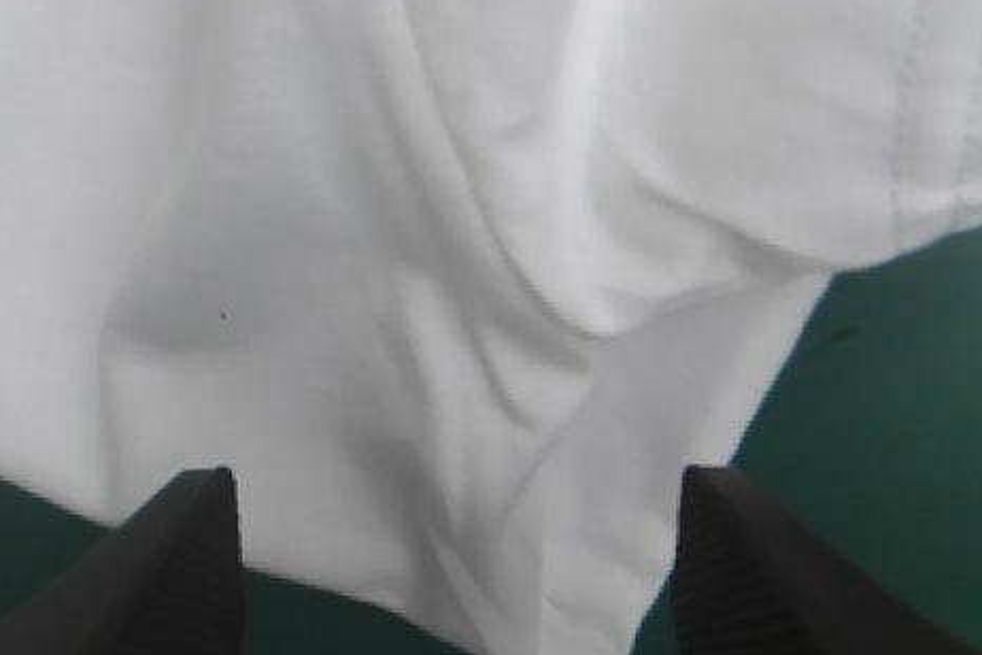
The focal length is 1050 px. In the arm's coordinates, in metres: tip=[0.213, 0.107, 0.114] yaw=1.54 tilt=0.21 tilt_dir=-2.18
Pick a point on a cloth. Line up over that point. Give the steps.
Cloth: pixel (404, 162)
Where the gripper would land: (476, 460)
Offset right in the picture: about -0.008 m
Offset up in the picture: about 0.043 m
Picture right, in the arm's axes = (cos(yaw), sin(yaw)) = (cos(1.54), sin(1.54)) = (0.031, 1.000)
Picture up, in the arm's axes = (-sin(yaw), cos(yaw)) = (-1.000, 0.031)
Move = offset right * picture right + offset up * picture up = -0.008 * (0.031, 1.000) + 0.043 * (-1.000, 0.031) = (-0.043, -0.007) m
New position = tip + move = (0.213, 0.107) + (-0.043, -0.007) = (0.170, 0.100) m
Length of the move = sqrt((-0.043)^2 + (-0.007)^2) = 0.044 m
Lined up to begin with (within 0.02 m)? 0.044 >= 0.02, so no
